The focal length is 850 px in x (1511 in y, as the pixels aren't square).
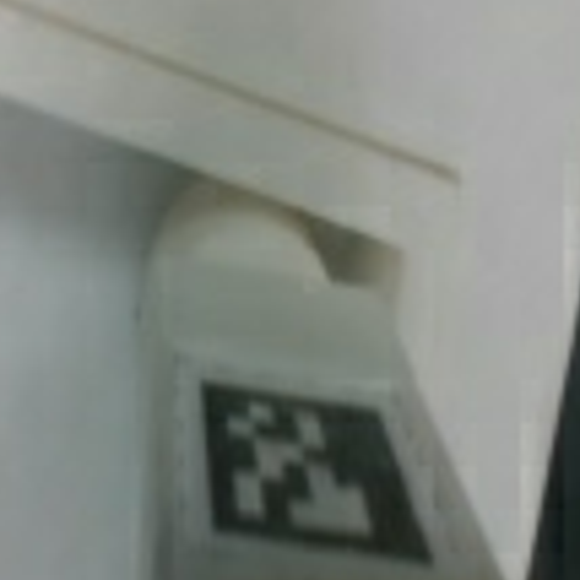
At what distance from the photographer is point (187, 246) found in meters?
0.124

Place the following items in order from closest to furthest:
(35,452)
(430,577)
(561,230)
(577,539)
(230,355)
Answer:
(430,577) < (230,355) < (561,230) < (35,452) < (577,539)

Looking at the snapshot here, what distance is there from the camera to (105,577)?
0.486 ft

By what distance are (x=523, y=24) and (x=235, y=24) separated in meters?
0.039

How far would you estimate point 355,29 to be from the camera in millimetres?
115

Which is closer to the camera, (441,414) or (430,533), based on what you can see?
(430,533)

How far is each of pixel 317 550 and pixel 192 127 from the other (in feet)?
0.159

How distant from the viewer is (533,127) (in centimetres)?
12.0

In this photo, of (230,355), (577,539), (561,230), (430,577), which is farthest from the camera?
(577,539)

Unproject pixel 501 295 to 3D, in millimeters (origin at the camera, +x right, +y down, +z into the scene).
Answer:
(30, 0, 123)

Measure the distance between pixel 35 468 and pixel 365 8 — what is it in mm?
72

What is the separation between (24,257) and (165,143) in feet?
0.125

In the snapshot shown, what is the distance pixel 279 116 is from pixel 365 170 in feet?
0.042

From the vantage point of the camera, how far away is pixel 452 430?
0.125 meters

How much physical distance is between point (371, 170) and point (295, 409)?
3.2cm

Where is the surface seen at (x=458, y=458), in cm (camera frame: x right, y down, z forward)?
(2.4, 1.4, 12.6)

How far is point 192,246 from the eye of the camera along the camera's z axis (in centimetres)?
12.3

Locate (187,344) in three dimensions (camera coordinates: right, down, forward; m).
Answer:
(-0.012, 0.004, 0.100)

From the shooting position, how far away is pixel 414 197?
0.392 ft

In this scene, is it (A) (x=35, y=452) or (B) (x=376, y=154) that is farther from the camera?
(A) (x=35, y=452)

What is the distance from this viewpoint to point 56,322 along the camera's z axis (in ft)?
0.462

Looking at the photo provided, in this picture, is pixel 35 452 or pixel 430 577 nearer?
pixel 430 577

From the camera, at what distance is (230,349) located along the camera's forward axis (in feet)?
0.331
